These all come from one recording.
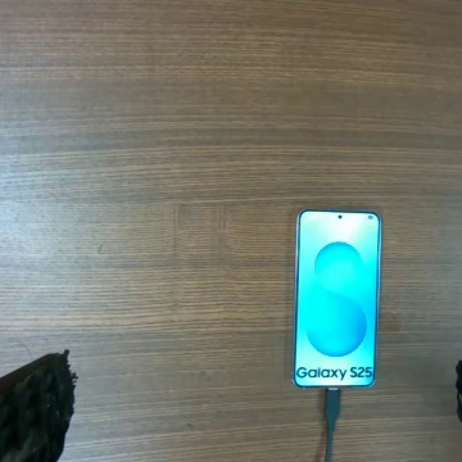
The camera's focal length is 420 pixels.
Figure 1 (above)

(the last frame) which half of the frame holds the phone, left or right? right
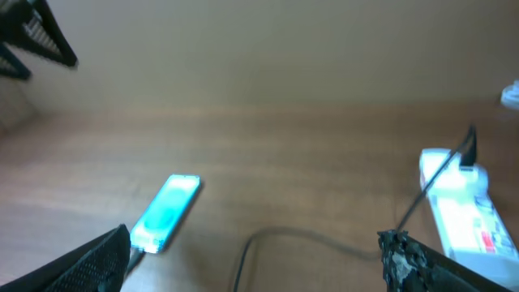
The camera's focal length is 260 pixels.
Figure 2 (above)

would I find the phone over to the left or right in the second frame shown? left
